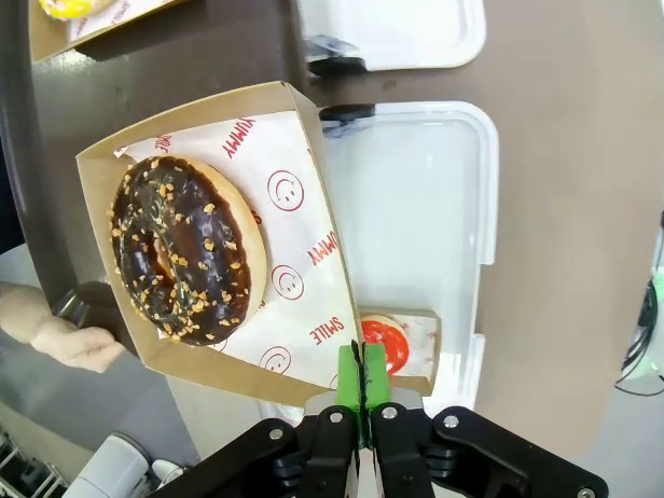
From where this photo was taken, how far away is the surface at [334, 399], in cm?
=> 12.5 cm or so.
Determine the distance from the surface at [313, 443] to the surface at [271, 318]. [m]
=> Looks like 0.091 m.
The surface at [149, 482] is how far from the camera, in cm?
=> The camera is 253.2 cm from the surface at [149, 482].
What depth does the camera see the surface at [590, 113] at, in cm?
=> That's 35.6 cm.
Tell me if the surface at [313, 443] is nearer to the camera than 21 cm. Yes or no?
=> Yes.
